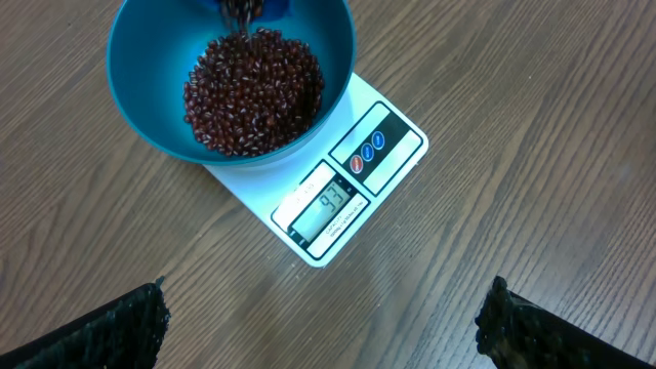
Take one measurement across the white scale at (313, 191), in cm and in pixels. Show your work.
Actual span ≈ 15.1 cm
Edge pixels: (261, 220), (380, 94)
Apparent span = sqrt((380 - 261)^2 + (220 - 94)^2) = 173 px
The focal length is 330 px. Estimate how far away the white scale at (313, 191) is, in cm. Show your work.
Depth = focal length * actual span / apparent span = 330 * 15.1 / 173 = 28.8 cm
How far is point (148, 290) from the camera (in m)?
0.088
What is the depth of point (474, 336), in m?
0.275
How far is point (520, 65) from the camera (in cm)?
32.3
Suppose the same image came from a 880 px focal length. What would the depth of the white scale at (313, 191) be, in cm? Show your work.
Depth = focal length * actual span / apparent span = 880 * 15.1 / 173 = 76.8 cm
